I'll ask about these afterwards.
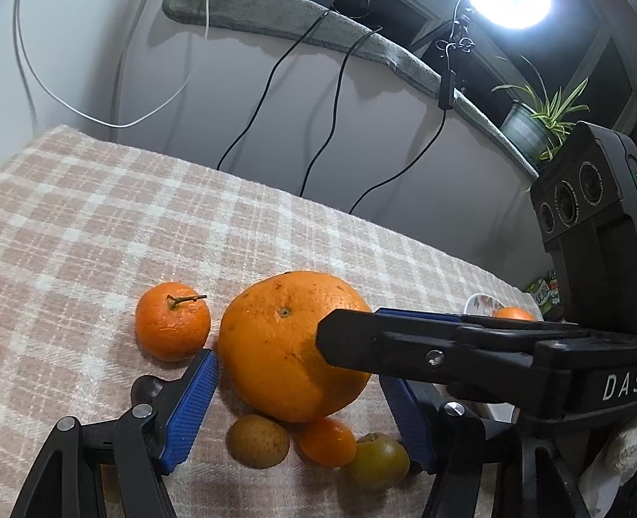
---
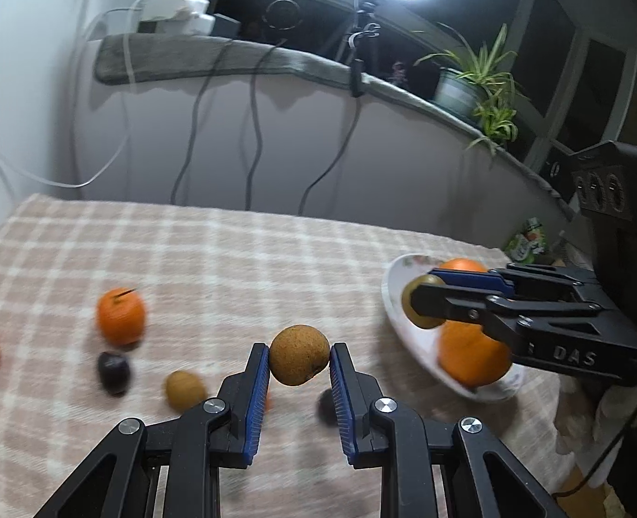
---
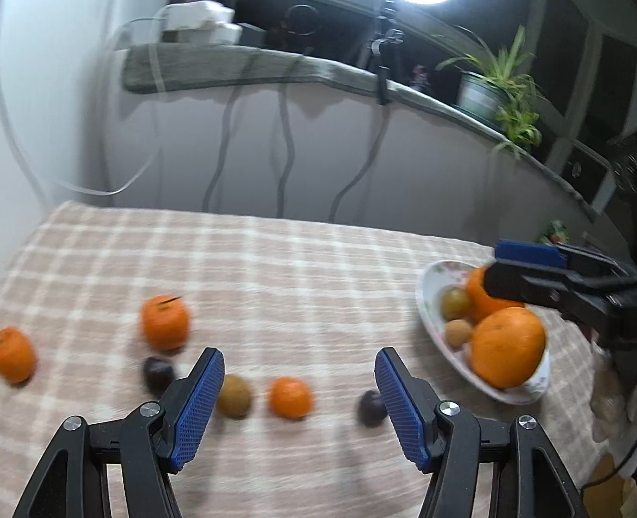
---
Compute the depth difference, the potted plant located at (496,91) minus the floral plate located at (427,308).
It's 0.238 metres farther away.
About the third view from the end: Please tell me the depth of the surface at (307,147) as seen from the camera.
I'd estimate 0.424 metres.
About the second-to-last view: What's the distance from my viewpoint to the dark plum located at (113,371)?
About 0.123 metres from the camera.
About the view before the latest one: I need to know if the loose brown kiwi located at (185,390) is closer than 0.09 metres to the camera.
No.
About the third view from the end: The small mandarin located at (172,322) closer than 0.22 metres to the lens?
Yes.
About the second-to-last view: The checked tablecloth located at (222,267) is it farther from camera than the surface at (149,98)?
No.
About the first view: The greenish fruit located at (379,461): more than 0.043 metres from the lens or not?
Yes.
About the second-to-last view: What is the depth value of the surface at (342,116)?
Its depth is about 0.450 metres.
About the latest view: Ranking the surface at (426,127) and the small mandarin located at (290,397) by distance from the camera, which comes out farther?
The surface at (426,127).
